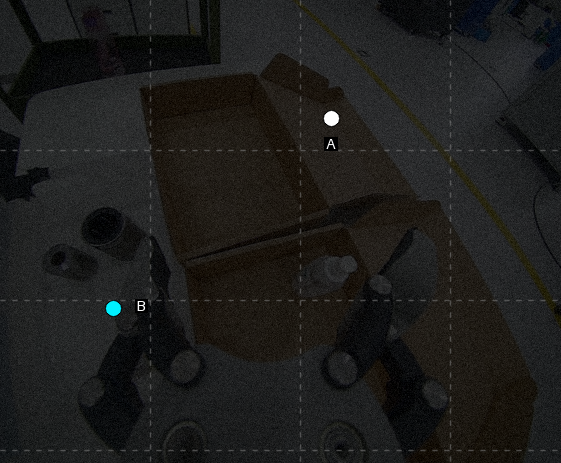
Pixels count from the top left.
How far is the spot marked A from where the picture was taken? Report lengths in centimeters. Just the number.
49.8
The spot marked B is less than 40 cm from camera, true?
Yes.
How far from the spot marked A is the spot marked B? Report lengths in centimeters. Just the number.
55.7
